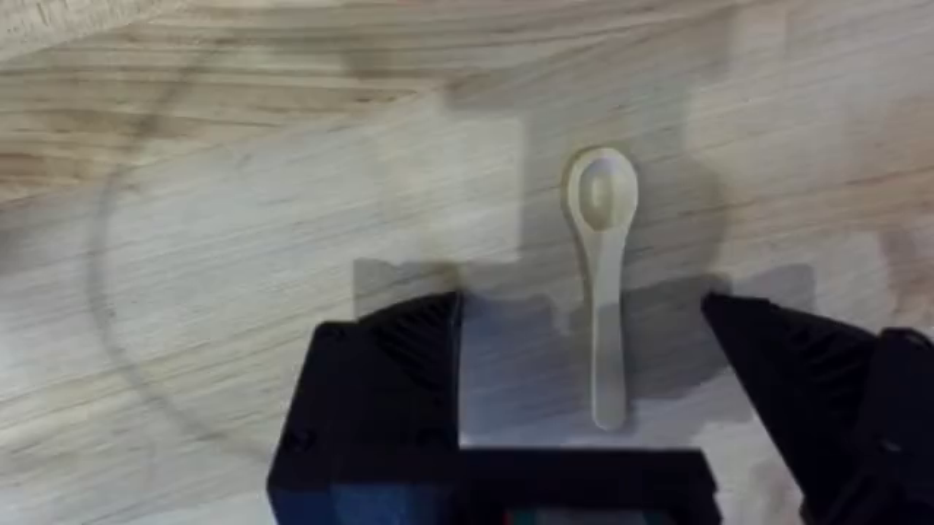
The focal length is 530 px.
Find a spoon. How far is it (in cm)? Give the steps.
Position in the image: (601, 184)
Edge pixels: (601, 148), (601, 428)
Size in pixels = 428 - 148 = 280 px
Real size ~ 11.2 cm
Depth = focal length * real size / size in pixels = 530 * 11.2 / 280 = 21.2 cm
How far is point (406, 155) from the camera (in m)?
0.195
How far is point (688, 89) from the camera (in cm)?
19.2
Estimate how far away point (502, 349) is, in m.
0.213
